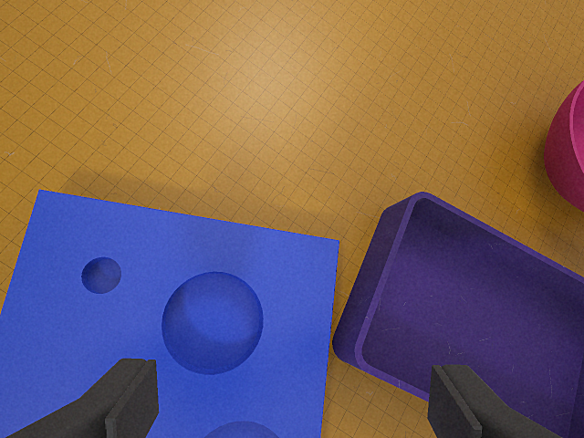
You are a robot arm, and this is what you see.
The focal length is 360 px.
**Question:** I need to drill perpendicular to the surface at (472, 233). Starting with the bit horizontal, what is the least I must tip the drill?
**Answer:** 0°

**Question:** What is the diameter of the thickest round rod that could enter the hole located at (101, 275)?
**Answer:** 1.5 centimetres

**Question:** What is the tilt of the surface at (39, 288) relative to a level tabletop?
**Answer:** 0°

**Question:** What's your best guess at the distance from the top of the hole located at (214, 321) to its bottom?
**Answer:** 1.4 centimetres

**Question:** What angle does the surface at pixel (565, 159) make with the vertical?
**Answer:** 17°

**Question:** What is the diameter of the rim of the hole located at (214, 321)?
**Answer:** 4.3 centimetres

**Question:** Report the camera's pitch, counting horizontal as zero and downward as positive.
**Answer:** 72°

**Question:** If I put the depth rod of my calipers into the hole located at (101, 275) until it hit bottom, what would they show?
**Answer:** 0.8 centimetres

